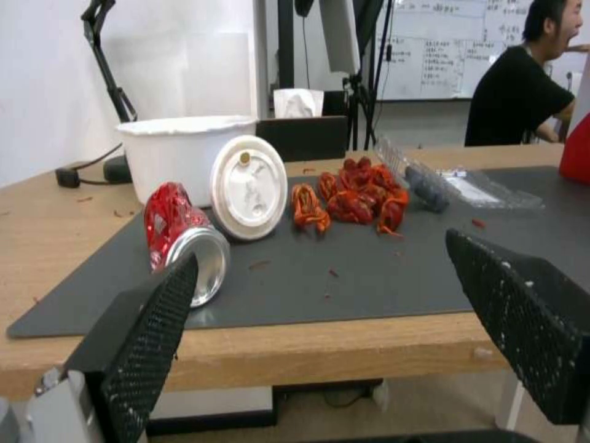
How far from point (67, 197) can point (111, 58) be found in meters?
0.360

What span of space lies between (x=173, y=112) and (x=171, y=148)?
445 millimetres

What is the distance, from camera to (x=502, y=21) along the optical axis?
241.7 cm

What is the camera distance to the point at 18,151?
0.797m

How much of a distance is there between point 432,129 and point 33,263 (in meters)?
3.007

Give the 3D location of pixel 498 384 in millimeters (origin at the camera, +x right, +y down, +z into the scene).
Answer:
(853, 500, 1237)

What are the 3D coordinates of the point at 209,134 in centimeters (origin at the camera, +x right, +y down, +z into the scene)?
(-11.7, -9.3, 41.2)

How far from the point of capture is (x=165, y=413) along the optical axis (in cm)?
109.6

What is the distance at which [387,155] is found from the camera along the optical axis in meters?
0.497

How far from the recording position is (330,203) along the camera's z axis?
402mm

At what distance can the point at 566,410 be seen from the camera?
68mm

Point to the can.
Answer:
(175, 228)

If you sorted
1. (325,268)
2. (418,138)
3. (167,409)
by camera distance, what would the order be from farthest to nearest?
1. (418,138)
2. (167,409)
3. (325,268)

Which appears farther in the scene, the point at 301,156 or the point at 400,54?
the point at 400,54

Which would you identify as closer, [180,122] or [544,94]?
[180,122]

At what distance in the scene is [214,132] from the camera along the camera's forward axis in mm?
415

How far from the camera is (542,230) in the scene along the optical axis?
35.8cm

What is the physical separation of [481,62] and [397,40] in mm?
752
